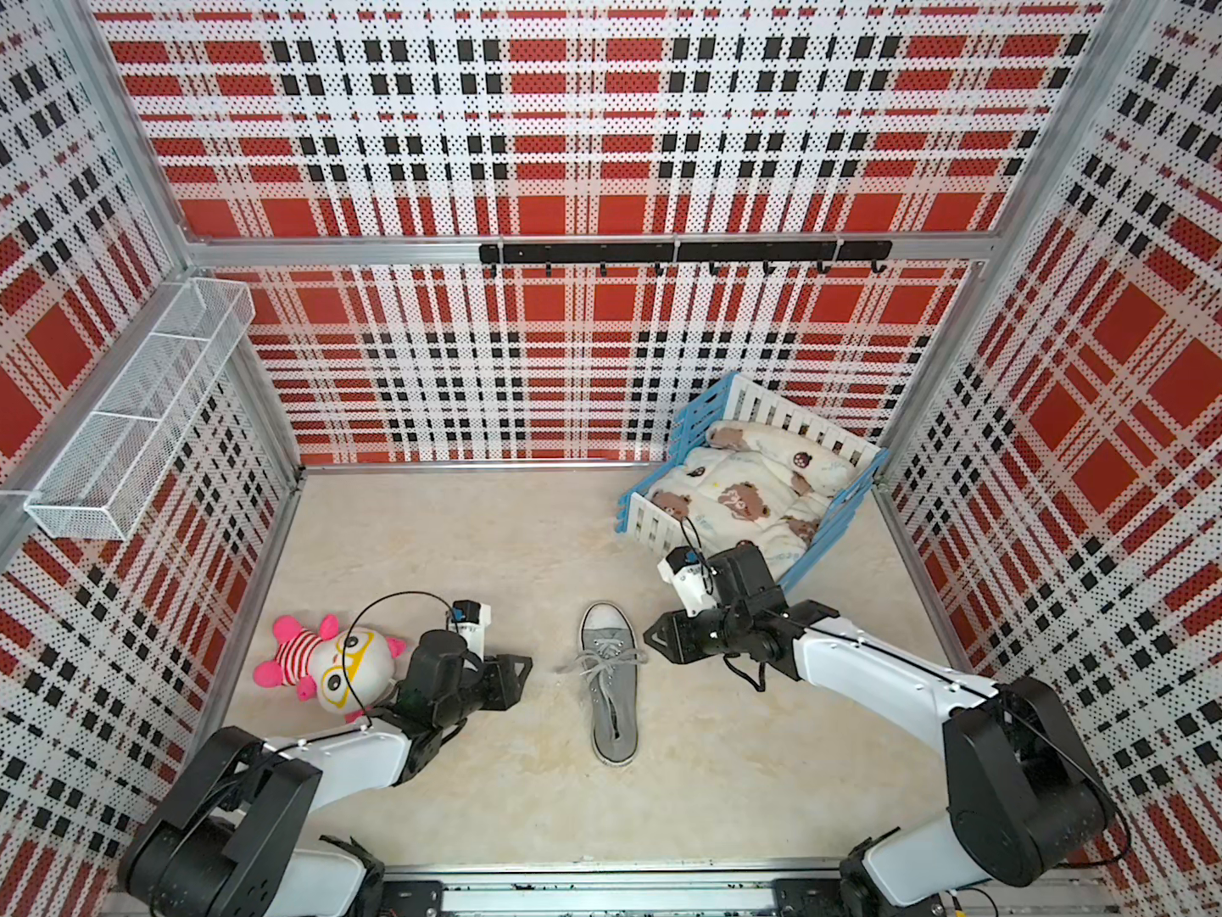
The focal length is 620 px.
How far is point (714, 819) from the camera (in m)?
0.82
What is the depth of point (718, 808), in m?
0.84
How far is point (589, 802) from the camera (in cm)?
83.6
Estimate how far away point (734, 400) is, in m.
1.12
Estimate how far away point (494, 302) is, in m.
1.01
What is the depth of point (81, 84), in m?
0.74
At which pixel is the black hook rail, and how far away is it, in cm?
(547, 252), 89.3 cm
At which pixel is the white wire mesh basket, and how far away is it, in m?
(98, 486), 0.698 m
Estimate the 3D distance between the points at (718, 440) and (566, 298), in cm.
37.6
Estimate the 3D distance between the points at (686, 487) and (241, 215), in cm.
79.9
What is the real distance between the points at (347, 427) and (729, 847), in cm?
98.7
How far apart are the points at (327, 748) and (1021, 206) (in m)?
1.10
